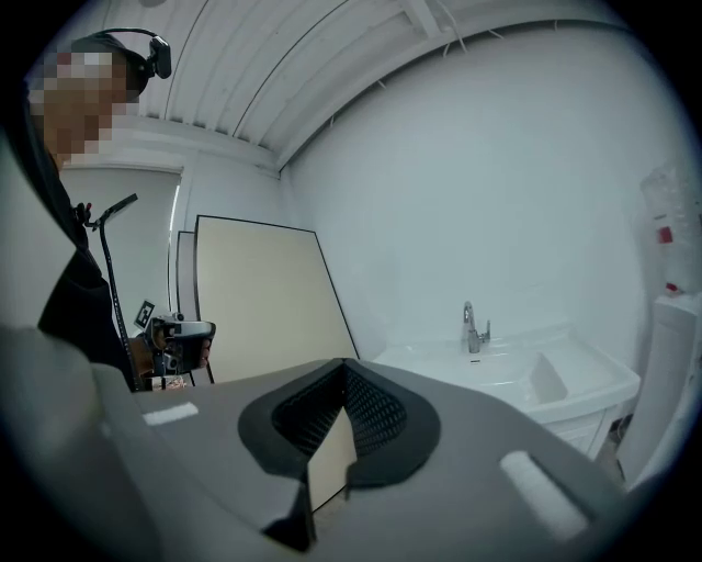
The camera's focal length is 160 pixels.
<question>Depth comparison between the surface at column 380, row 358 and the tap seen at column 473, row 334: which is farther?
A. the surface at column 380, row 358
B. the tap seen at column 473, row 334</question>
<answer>A</answer>
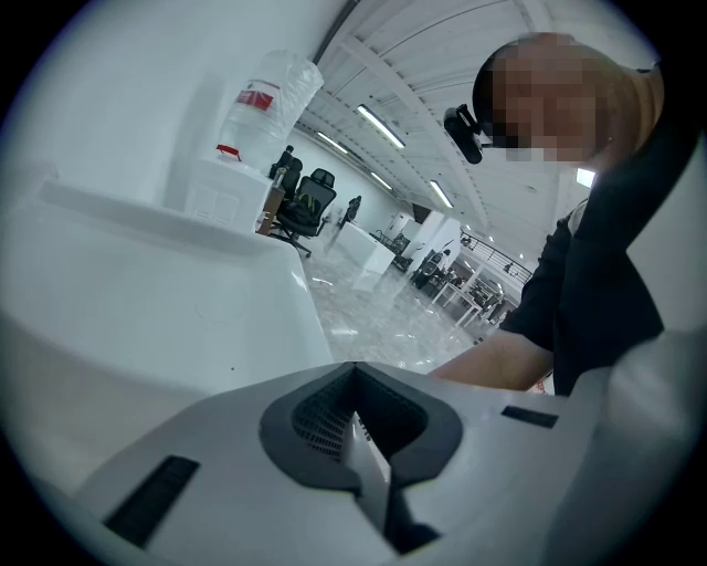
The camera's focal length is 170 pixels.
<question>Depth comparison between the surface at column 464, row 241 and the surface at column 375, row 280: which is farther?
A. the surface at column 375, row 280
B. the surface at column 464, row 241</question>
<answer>B</answer>
